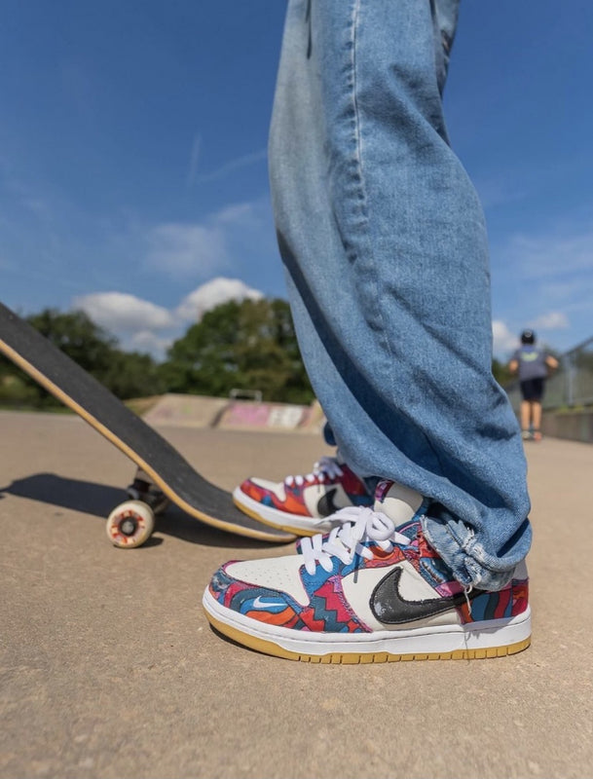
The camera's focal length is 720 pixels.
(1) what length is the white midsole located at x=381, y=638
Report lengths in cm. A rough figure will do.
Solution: 30 cm
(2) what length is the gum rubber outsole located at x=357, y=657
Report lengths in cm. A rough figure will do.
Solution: 29 cm
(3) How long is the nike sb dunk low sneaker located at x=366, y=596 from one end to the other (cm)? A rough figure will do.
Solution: 30 cm
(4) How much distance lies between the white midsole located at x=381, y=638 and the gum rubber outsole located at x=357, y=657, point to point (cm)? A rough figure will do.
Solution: 3 cm
